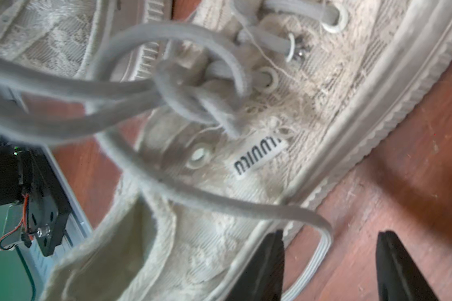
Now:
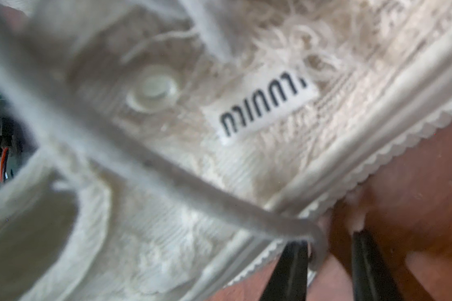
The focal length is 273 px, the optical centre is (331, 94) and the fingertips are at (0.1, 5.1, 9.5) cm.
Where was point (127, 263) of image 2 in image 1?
[183, 263]
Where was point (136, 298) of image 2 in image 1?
[190, 288]
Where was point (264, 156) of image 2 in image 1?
[262, 183]
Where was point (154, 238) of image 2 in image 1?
[199, 244]
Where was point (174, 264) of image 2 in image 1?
[214, 259]
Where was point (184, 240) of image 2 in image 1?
[219, 242]
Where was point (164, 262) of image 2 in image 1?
[207, 259]
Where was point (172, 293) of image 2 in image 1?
[213, 280]
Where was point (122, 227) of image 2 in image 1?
[181, 239]
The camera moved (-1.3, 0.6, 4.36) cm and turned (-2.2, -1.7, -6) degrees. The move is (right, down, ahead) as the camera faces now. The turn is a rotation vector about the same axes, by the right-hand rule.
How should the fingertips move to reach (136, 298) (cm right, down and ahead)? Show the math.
Match in image 1: (190, 288)
Lens distortion: small, but non-square pixels can throw off triangulation
Depth: about 8.3 cm
Right of the camera: about -6.0 cm
Down from the camera: about 5.8 cm
From the fingertips = (right, down, depth) - fingertips = (-6.0, 5.8, 8.3) - (0.1, 5.1, 9.5) = (-6.1, 0.7, -1.2) cm
Between the fingers? no
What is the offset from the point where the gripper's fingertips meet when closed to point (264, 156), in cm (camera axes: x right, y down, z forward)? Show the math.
Match in image 1: (262, 183)
Lens distortion: small
Corrected for the turn = (262, 183) rotated by (2.2, 1.7, 6) degrees = (263, 164)
Shift in y = 164 - 156 = 8 px, too small to triangulate
Depth: about 7.7 cm
Right of the camera: about -1.9 cm
Down from the camera: about 1.6 cm
From the fingertips = (right, down, depth) - fingertips = (-1.9, 1.6, 7.7) - (0.1, 5.1, 9.5) = (-2.0, -3.5, -1.8) cm
Between the fingers? no
